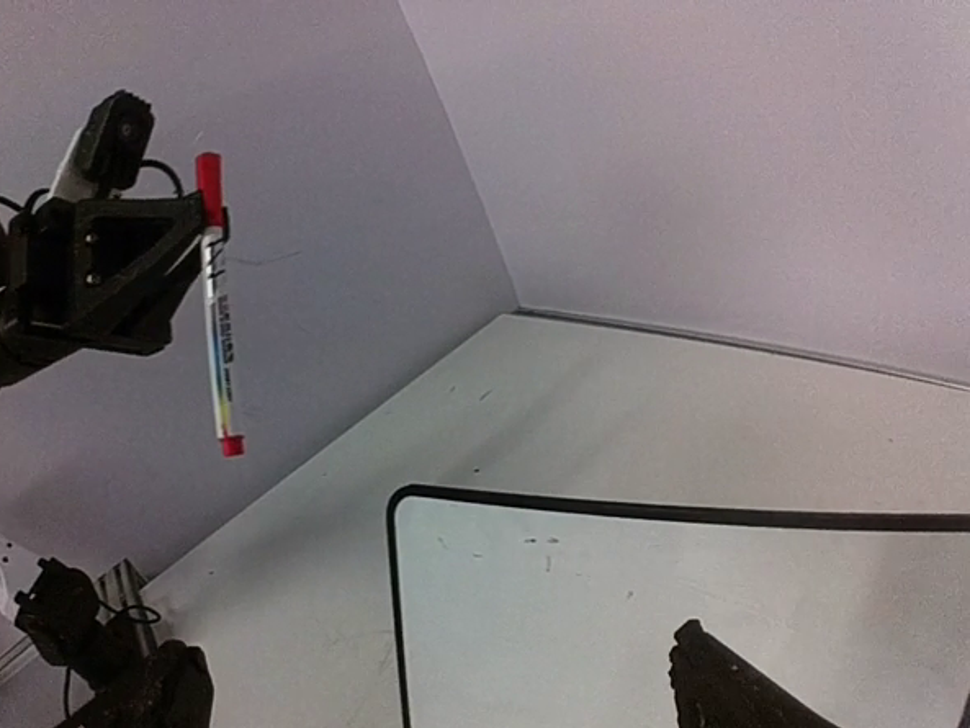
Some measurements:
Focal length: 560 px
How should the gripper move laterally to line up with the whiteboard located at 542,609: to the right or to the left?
Right
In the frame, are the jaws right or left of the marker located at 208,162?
Right
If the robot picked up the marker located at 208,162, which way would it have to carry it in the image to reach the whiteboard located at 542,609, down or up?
Down
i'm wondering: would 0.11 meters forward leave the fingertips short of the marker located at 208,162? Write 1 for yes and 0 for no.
1
